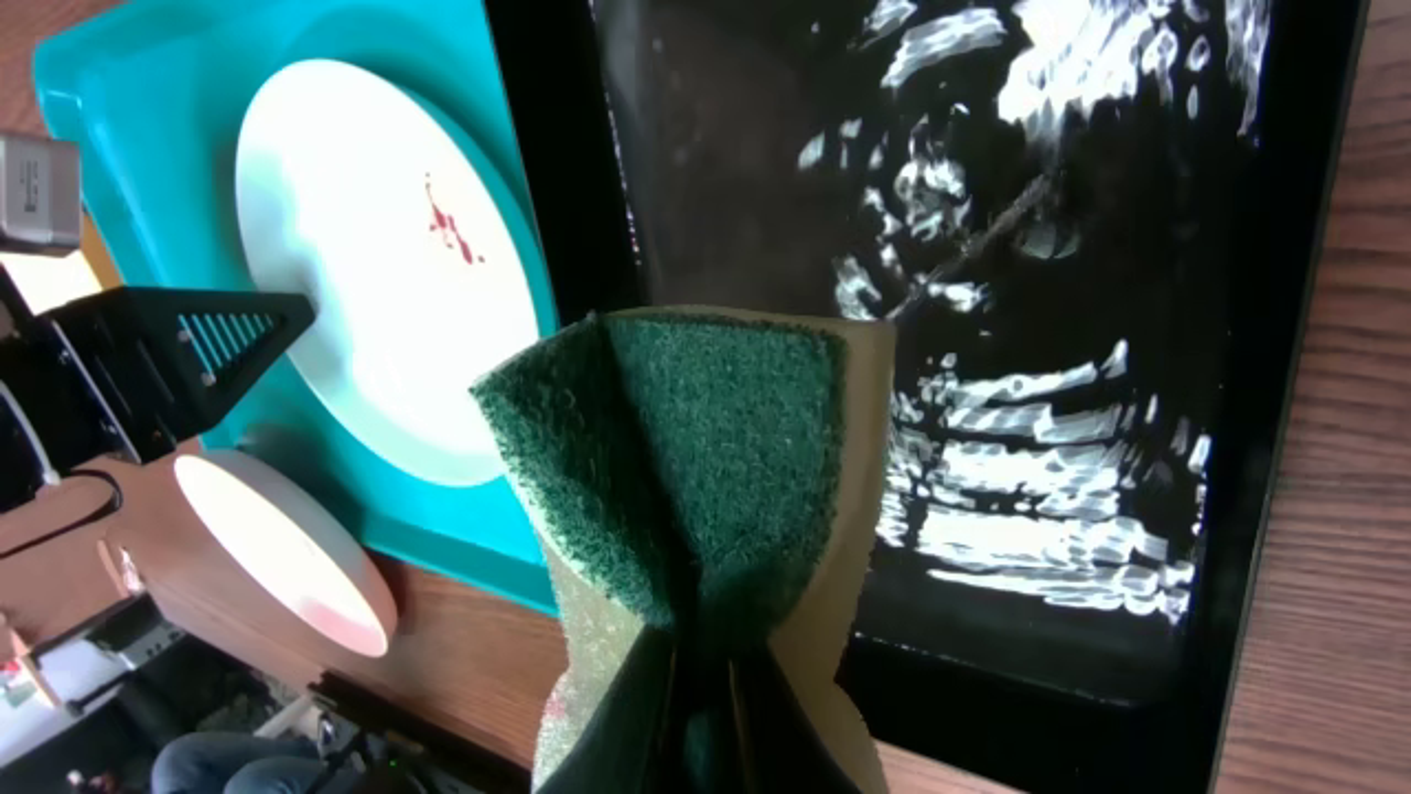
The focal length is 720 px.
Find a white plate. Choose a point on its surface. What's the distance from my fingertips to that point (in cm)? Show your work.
Where the fingertips would meet: pixel (697, 656), depth ≈ 9.5 cm
White plate: pixel (375, 232), depth ≈ 32.6 cm
Forward = object depth − fingertip depth = 32.6 − 9.5 = 23.1 cm
Right of the fingertips ≈ -14.8 cm
Down from the fingertips ≈ -10.8 cm
Total distance = √(forward² + right² + down²) = √(23.1² + (-14.8)² + (-10.8)²) = 29.5 cm
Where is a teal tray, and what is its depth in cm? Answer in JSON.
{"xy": [148, 76], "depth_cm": 37.2}
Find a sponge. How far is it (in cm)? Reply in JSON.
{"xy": [688, 420], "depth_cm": 9.6}
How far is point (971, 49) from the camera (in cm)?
17.4
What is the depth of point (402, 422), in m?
0.38
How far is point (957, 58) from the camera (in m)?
0.18
